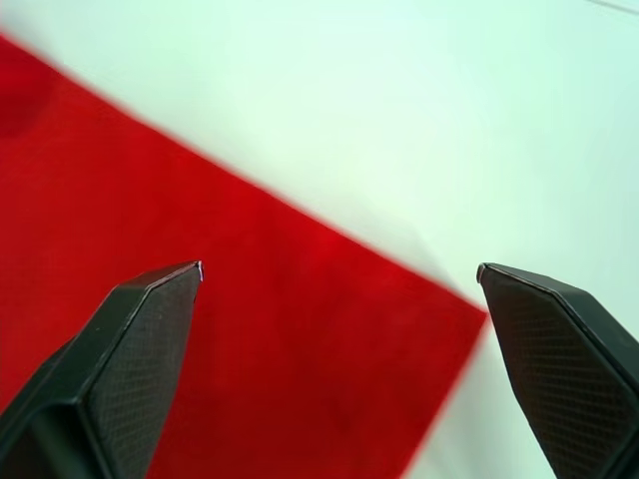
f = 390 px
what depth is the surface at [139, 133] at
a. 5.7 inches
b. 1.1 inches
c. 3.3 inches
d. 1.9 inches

a

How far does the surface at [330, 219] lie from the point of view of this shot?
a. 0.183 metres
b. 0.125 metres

b

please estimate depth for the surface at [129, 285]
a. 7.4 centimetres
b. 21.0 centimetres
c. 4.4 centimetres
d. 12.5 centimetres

a

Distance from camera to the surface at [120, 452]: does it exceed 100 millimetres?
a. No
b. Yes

a

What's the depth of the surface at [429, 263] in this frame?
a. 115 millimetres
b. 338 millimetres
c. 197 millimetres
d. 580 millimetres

a

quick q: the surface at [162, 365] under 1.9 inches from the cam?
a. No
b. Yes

a

